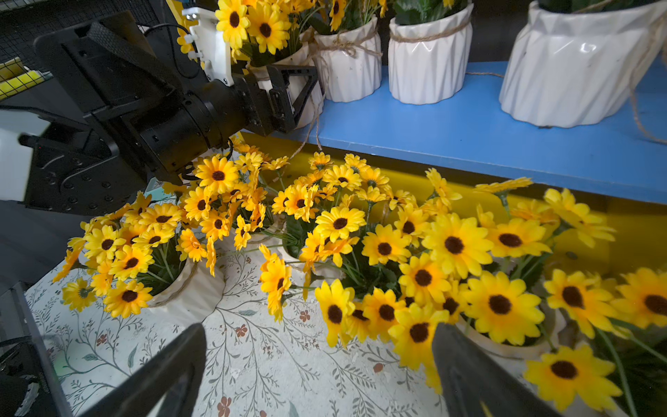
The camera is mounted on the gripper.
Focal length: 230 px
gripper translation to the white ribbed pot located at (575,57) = Right by 7.6 inches / up by 4.0 inches / forward by 5.8 inches.
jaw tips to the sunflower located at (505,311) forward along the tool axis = 1.7 inches.
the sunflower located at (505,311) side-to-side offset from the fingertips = Right by 4.5 inches.
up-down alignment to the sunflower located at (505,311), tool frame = Down by 1.4 inches.
